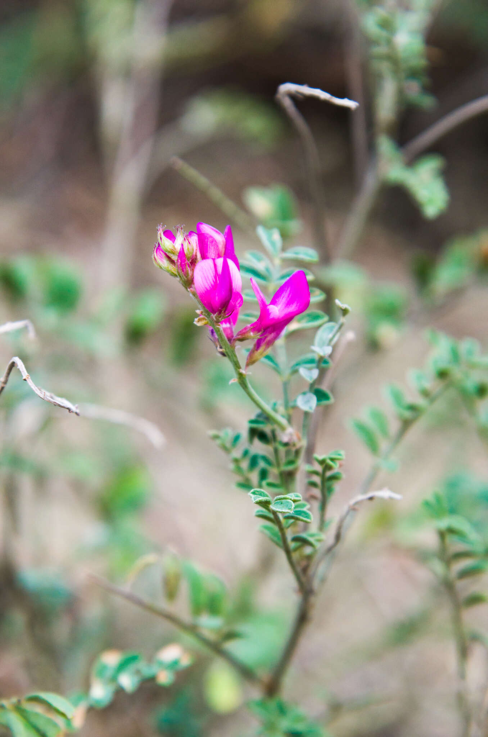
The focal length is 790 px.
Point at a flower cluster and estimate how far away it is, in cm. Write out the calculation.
Position in the image: (225, 284)
Opposite edges: (158, 231), (284, 327)
Size in the image = √((284 - 158)² + (327 - 231)²) = 158 px
Physical size ≈ 3.2 cm
Distance from the camera = focal length × physical size / size in the image = 790 × 3.2 / 158 = 16.0 cm
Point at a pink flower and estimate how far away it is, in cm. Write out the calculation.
Position in the image: (275, 314)
Opposite edges: (245, 364), (304, 272)
Size in the image = √((304 - 245)² + (364 - 272)²) = 109 px
Physical size ≈ 2.3 cm
Distance from the camera = focal length × physical size / size in the image = 790 × 2.3 / 109 = 16.7 cm
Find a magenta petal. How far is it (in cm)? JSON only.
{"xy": [224, 286], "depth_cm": 15.6}
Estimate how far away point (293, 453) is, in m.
0.189
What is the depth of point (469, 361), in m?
0.223
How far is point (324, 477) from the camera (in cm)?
18.2
